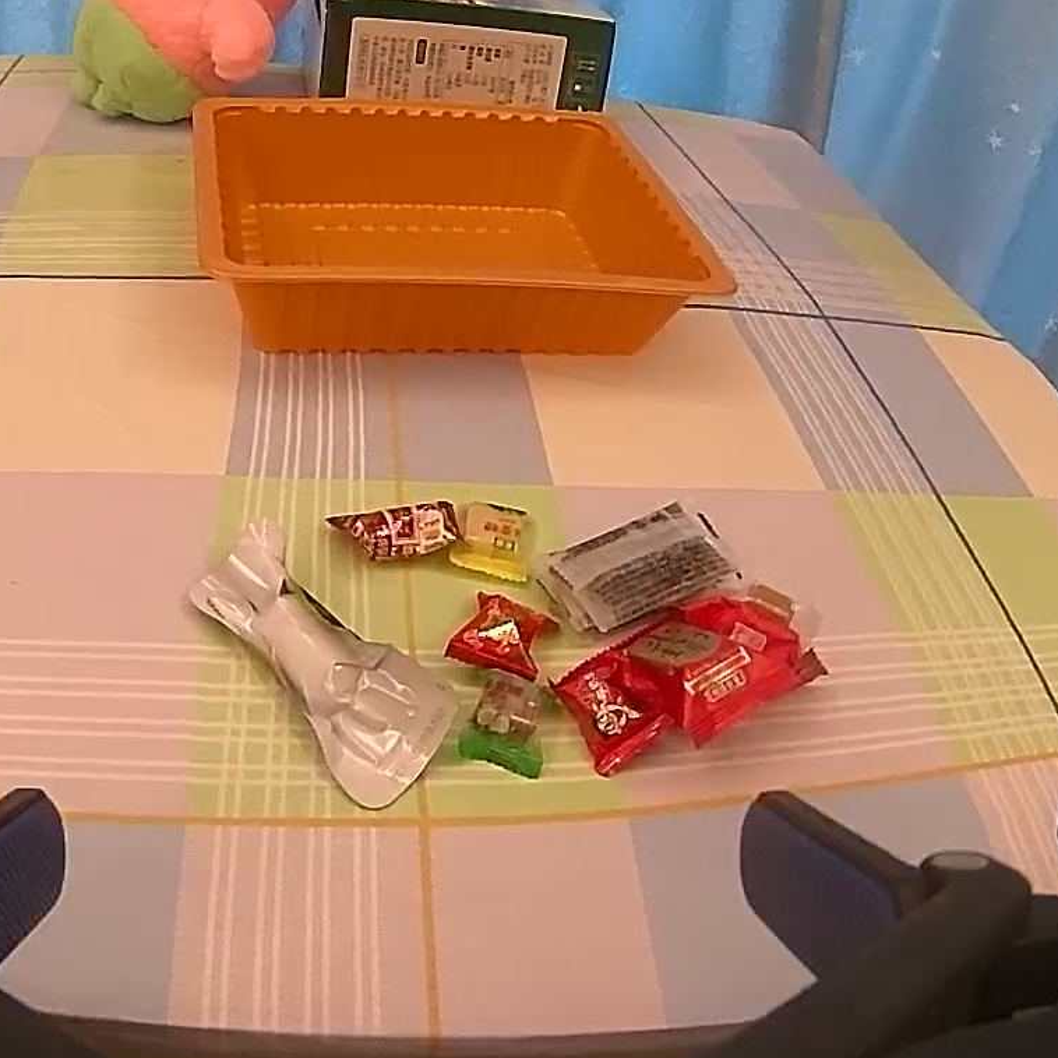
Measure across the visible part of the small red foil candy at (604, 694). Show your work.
True span ≈ 3.8 cm
Edges: (586, 661), (638, 753)
Span in pixels = √((638 - 586)² + (753 - 661)²) = 106 px
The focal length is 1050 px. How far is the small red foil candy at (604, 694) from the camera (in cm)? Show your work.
Distance = focal length × true span / span in pixels = 1050 × 3.8 / 106 = 37.6 cm
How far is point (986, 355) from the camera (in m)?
0.63
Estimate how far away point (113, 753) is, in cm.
33.7
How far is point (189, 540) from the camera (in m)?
0.42
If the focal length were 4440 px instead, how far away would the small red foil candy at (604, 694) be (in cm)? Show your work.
Distance = focal length × true span / span in pixels = 4440 × 3.8 / 106 = 159.2 cm
